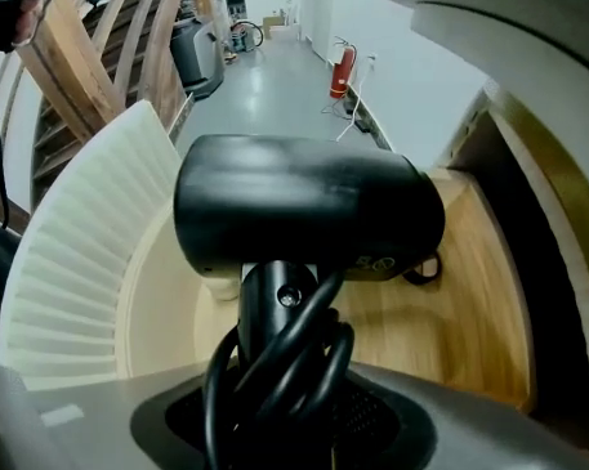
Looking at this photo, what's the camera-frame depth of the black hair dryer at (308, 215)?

Roughly 0.084 meters.

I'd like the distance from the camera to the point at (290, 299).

About 0.086 meters from the camera.

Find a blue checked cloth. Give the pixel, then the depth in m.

I can't tell, because I don't see any blue checked cloth.

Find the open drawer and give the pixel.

(456, 326)

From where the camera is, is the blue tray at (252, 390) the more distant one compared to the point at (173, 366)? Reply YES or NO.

I don't see the blue tray anywhere in the frame.

